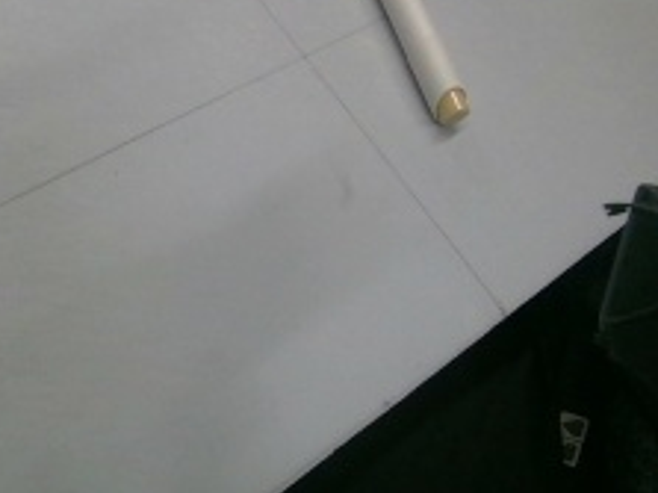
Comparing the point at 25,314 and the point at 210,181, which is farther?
the point at 210,181

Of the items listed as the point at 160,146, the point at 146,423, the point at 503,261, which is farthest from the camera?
the point at 503,261

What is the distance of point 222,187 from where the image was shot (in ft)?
0.625

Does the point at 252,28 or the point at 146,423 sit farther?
the point at 252,28

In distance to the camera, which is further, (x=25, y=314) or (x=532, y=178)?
(x=532, y=178)

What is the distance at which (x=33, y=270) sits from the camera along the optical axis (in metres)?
0.163

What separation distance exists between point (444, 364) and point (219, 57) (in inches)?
4.72

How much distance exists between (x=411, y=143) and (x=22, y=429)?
147 mm

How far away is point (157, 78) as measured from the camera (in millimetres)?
198

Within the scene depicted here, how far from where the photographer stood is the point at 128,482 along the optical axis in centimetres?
15.1

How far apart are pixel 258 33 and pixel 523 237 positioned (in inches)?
4.37

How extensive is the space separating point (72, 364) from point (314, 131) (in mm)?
104

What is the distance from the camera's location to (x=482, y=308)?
203 mm

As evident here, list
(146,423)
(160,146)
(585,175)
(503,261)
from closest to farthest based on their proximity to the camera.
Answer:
(146,423) < (160,146) < (503,261) < (585,175)

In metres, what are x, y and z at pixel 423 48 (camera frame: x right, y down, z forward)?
(0.031, -0.067, 0.223)

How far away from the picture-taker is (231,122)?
200 mm

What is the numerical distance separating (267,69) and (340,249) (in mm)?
67

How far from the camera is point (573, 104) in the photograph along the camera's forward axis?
248 mm

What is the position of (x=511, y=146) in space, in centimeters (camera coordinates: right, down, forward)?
(6.2, -3.5, 23.1)

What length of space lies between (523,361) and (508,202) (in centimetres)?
5.3

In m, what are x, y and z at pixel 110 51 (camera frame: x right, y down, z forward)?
(-0.069, -0.062, 0.197)

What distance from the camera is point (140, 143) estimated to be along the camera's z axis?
0.188 m

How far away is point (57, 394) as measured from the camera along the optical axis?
153 mm
